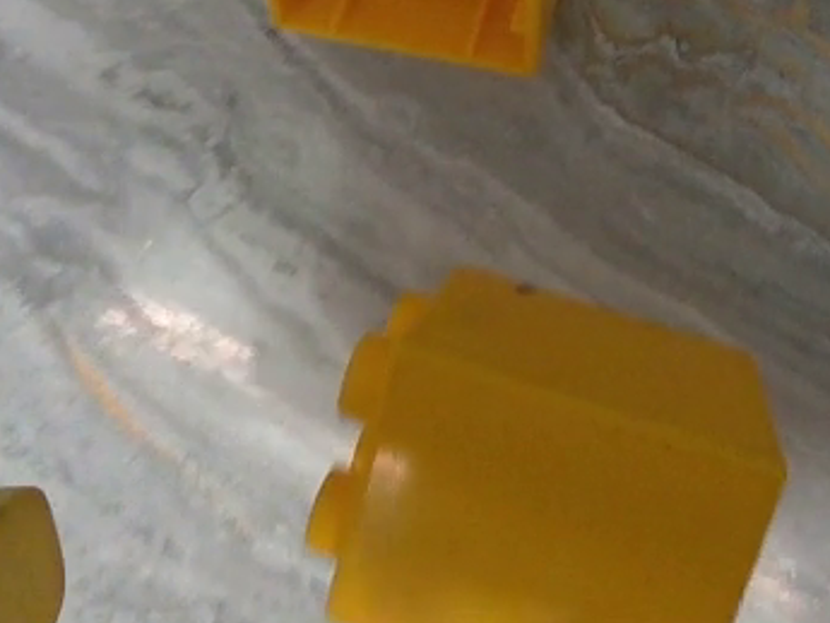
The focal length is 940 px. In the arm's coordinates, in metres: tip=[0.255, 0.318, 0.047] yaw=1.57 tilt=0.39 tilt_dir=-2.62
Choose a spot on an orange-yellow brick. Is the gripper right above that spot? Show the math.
Orange-yellow brick: pixel (542, 520)
Spot straight below the gripper: (483, 529)
Error right in the image ≈ 0.006 m
Error up in the image ≈ 0.004 m
Image right, in the arm's axes = (cos(yaw), sin(yaw)) = (cos(1.57), sin(1.57)) = (0.001, 1.000)
Image up, in the arm's axes = (-sin(yaw), cos(yaw)) = (-1.000, 0.001)
Move = error right · image right + error up · image up = 0.006 · (0.001, 1.000) + 0.004 · (-1.000, 0.001) = (-0.004, 0.006) m
Goal = tip + move = (0.255, 0.318) + (-0.004, 0.006) = (0.251, 0.324) m
Distance to move = √((-0.004)² + 0.006²) = 0.007 m
Lined up (within 0.02 m)? 0.007 < 0.02, so yes
